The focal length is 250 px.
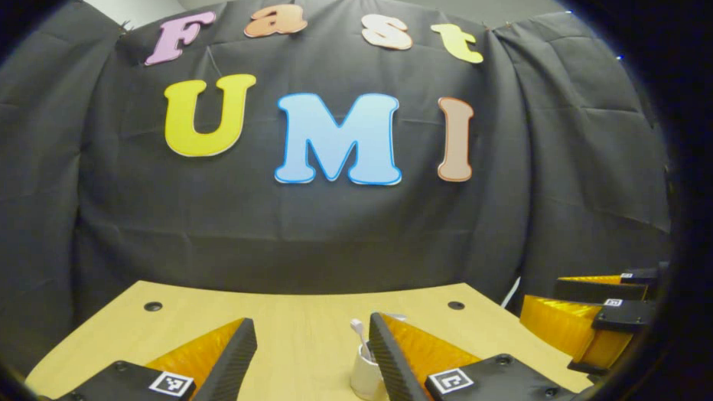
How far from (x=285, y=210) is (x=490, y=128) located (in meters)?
0.850

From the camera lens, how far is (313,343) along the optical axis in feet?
1.530

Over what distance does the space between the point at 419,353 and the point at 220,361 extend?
0.310ft

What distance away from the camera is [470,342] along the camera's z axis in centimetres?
48.5

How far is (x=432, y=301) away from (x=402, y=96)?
31.06 inches

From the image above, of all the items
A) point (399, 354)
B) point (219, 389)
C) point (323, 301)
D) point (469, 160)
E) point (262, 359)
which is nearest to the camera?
point (219, 389)

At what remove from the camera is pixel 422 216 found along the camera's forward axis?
32.85 inches

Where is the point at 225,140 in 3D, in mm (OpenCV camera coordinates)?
(-397, -222, 663)

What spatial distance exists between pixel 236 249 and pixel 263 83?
0.630m

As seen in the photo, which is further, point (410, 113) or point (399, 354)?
point (410, 113)

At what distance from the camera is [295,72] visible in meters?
0.690

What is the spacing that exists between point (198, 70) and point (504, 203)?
129.0 cm

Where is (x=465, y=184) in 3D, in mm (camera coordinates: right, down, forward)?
(415, -72, 862)

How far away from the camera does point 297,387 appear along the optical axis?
0.313 m

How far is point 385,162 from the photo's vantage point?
0.784 metres

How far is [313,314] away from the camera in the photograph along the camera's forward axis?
60.5 cm

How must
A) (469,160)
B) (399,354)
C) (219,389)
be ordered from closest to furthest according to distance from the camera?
1. (219,389)
2. (399,354)
3. (469,160)

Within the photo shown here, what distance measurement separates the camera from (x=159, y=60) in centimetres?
55.9

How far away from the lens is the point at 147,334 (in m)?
0.328

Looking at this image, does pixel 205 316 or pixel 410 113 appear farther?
pixel 410 113

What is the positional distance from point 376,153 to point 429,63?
0.488 metres

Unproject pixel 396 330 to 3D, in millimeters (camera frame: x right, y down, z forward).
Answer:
(26, 82, 120)
